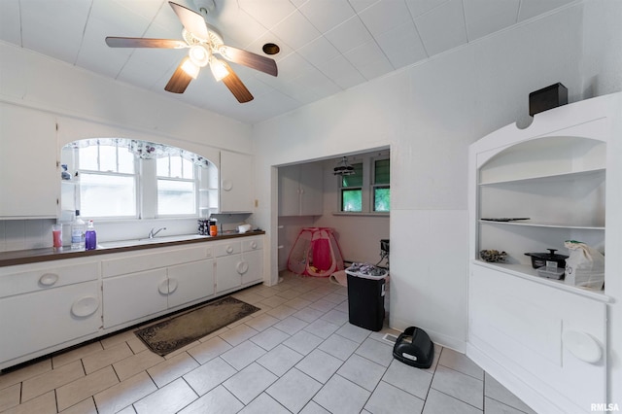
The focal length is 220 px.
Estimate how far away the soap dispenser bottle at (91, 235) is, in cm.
219.7
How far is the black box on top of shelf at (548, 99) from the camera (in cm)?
141.6
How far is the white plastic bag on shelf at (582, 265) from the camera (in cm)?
126.7
